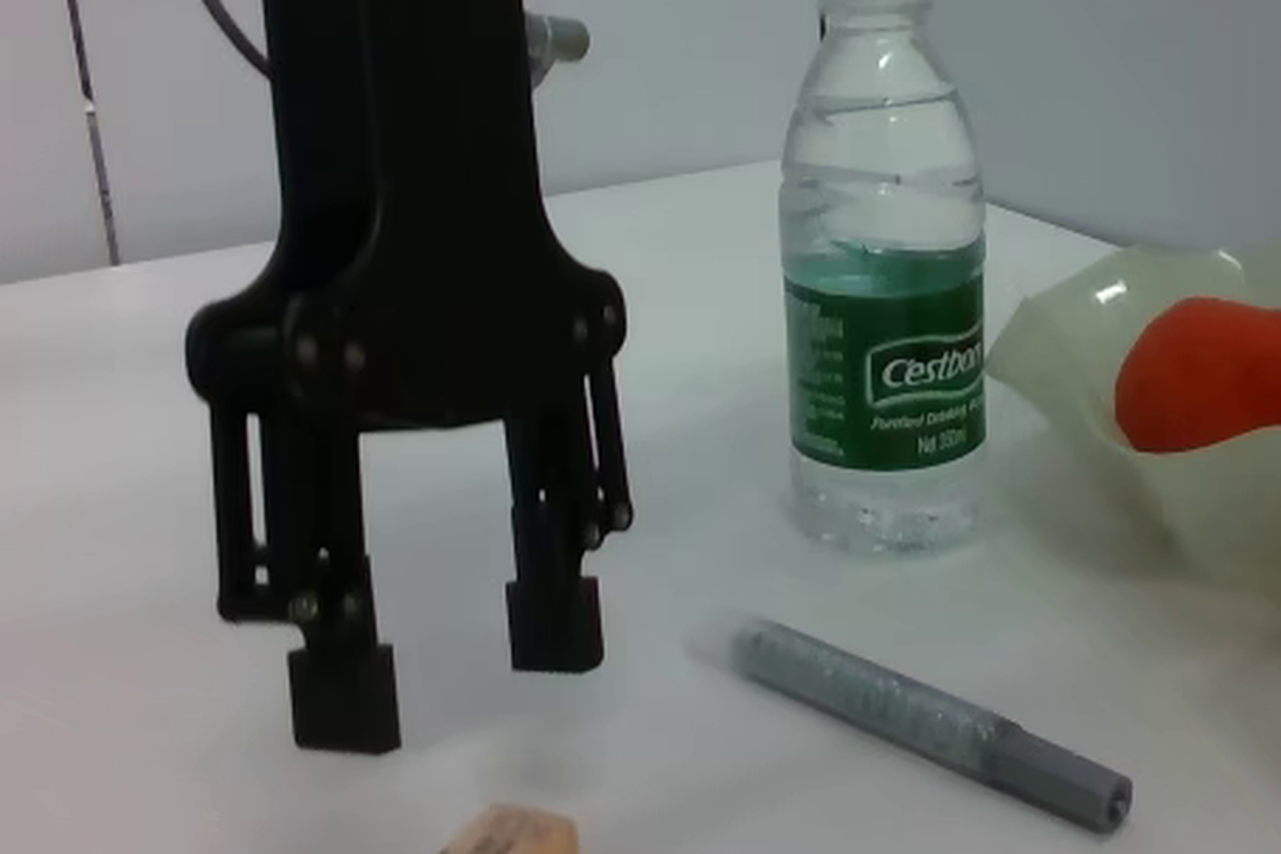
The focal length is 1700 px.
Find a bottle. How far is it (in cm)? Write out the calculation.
Location: (880, 198)
Edges: (782, 244), (984, 244)
Span in the image = 984 − 782 = 202 px
Actual span ≈ 5.8 cm
Depth = focal length × actual span / span in the image = 1700 × 5.8 / 202 = 48.8 cm
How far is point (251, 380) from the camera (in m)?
0.310
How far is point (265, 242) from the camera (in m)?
0.889
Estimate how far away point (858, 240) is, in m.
0.472
